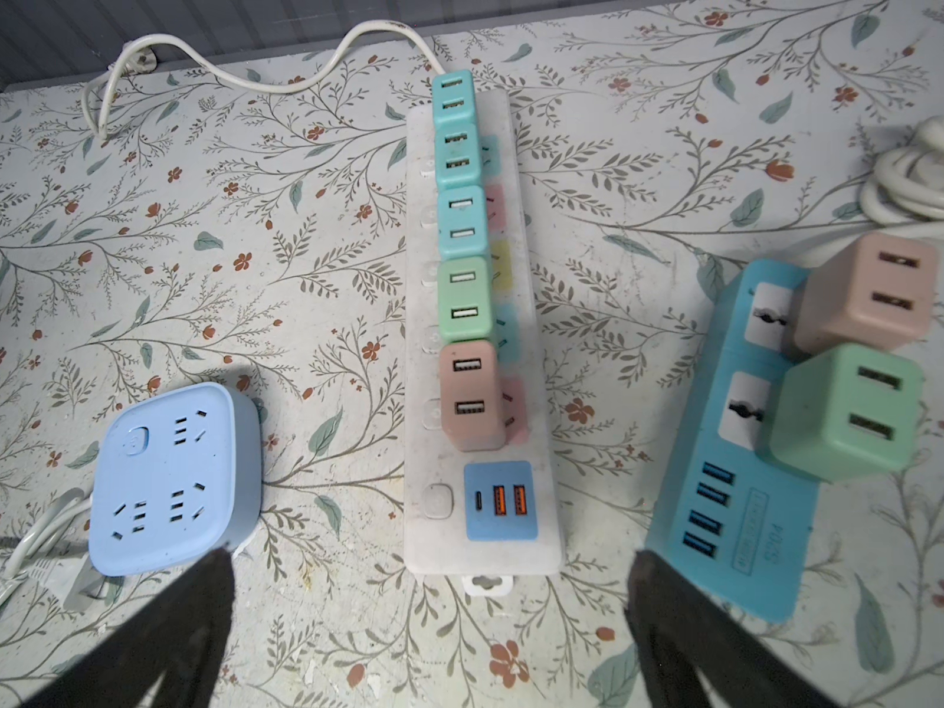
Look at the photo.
Which direction, right or left as seen in the image, should the bright blue power strip seen at x=733, y=512 be nudged to get it closer to the blue square socket block seen at x=497, y=482? left
Were this image turned on its side clockwise, would the bright blue power strip seen at x=733, y=512 be shown below or above the blue square socket block seen at x=497, y=482? below
